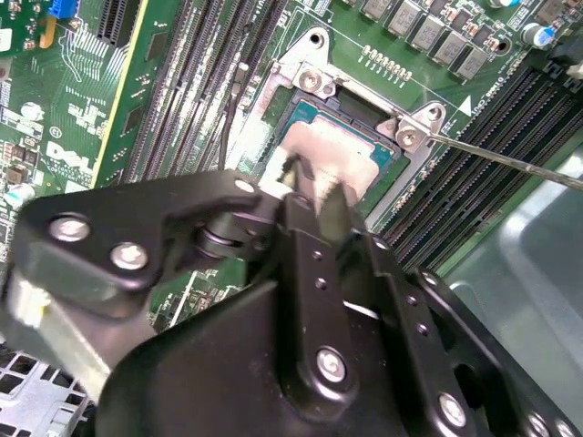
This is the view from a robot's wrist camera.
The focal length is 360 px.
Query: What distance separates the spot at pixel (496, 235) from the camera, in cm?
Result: 18
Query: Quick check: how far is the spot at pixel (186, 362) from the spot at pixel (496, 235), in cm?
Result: 17
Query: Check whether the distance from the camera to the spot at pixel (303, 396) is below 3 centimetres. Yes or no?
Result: No
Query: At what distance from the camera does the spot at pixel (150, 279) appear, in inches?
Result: 3
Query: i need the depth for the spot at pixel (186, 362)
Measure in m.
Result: 0.06
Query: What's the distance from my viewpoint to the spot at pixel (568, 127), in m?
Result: 0.15
